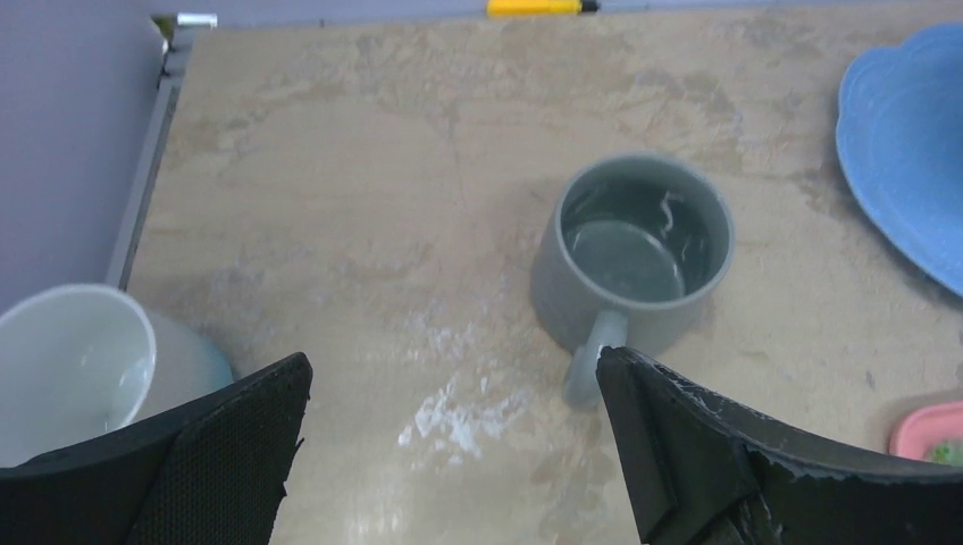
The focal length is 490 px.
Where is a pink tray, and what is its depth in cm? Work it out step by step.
Position in the image: (931, 425)
Edges: (917, 410), (935, 444)
Apparent span = sqrt((935 - 917)**2 + (444 - 410)**2) = 38 px
Physical span ~ 2.2 cm
Depth = focal length * physical span / apparent span = 490 * 2.2 / 38 = 28.4 cm
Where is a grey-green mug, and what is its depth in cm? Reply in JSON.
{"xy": [633, 258], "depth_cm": 32.0}
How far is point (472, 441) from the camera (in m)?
0.284
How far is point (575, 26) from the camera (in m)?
0.423
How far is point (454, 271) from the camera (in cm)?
32.8
